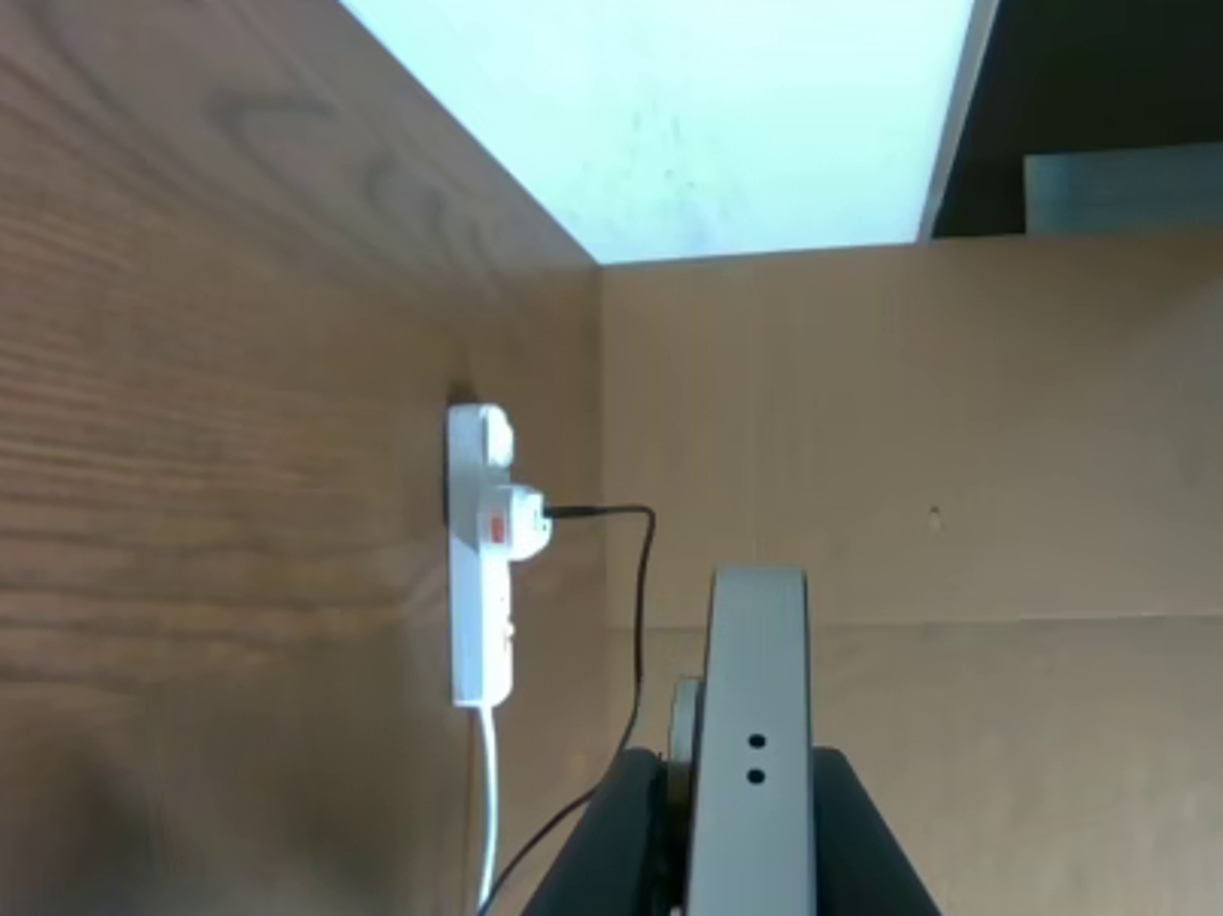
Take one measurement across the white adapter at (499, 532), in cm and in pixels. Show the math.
Physical size: about 20.9 cm
Edge pixels: (499, 407), (499, 702)
Size in pixels = 702 - 407 = 295 px
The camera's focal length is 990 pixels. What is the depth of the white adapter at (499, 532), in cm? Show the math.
Distance = focal length * physical size / size in pixels = 990 * 20.9 / 295 = 70.1 cm
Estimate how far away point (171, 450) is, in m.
0.400
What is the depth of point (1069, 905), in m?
1.006
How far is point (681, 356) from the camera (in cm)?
112.4
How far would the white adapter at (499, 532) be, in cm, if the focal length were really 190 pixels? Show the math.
Distance = focal length * physical size / size in pixels = 190 * 20.9 / 295 = 13.5 cm
